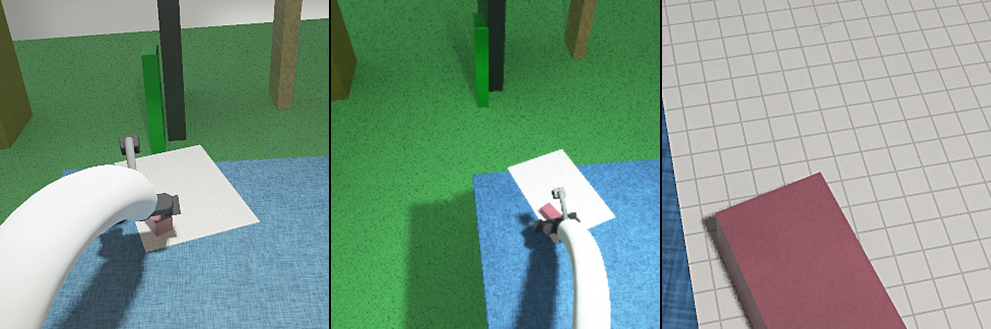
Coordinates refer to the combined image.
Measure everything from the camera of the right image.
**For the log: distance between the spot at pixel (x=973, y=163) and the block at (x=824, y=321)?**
approx 4.1 inches

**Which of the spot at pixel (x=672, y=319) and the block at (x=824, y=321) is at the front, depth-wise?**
I'd say the block at (x=824, y=321).

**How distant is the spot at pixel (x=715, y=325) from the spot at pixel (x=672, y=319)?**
The distance is about 0.6 inches.

